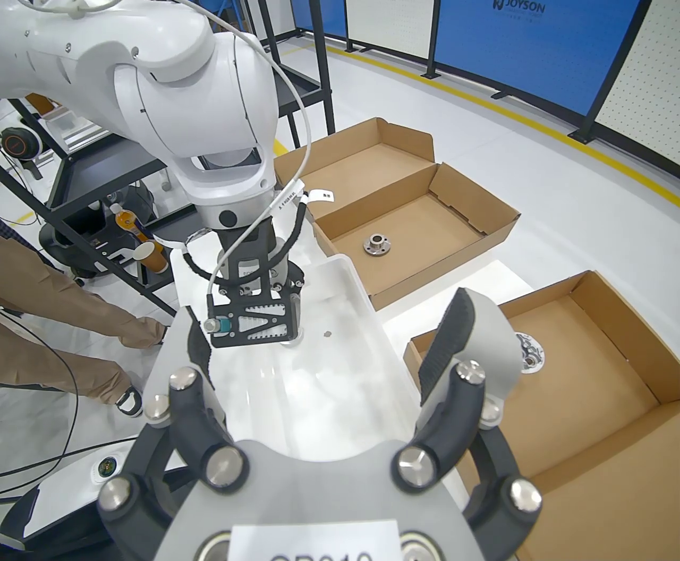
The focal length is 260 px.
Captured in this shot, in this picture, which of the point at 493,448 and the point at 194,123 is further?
the point at 194,123

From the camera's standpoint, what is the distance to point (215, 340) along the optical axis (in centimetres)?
20.1

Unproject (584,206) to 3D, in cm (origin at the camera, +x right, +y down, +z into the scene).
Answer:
(121.5, -36.0, 115.3)

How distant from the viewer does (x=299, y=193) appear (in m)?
0.234

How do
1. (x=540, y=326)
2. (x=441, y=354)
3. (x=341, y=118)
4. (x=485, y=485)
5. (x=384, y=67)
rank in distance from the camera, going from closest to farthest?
(x=485, y=485), (x=441, y=354), (x=540, y=326), (x=341, y=118), (x=384, y=67)

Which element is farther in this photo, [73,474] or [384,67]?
[384,67]

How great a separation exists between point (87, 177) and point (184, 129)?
2.533 feet

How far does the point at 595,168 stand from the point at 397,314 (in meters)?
1.671

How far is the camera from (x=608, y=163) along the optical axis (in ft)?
4.151

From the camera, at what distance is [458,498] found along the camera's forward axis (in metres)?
0.304

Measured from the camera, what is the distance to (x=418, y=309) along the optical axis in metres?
0.445

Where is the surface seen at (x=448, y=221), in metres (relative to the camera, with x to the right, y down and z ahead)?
(0.249, -0.125, 0.541)

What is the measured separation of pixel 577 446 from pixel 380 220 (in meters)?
0.478

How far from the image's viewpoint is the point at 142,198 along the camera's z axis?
1.312 meters

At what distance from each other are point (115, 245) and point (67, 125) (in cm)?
71.0

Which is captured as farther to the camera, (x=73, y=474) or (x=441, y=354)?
(x=73, y=474)

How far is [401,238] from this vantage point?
1.751 feet

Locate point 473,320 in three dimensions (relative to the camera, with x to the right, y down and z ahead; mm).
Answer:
(46, 13, 82)

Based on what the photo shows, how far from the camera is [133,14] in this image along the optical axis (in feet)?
0.468

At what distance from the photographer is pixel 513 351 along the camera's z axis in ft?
0.251

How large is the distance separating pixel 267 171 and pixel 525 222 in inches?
53.33

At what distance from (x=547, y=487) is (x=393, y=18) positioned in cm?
299.2

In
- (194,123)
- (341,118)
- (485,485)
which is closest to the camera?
(485,485)
